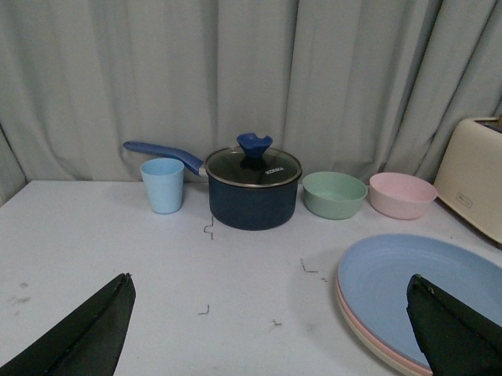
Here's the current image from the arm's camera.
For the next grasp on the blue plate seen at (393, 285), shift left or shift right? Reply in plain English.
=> With the gripper as reference, the blue plate seen at (393, 285) sits to the right.
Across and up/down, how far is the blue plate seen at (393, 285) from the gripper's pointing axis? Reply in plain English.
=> To line the gripper up with the blue plate seen at (393, 285) in its own frame, it should move 20.7 centimetres to the right and 24.8 centimetres down.
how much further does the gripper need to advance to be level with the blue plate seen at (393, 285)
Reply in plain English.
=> The blue plate seen at (393, 285) lies ahead of the gripper tips, along the gripper axis, by 25.8 centimetres.
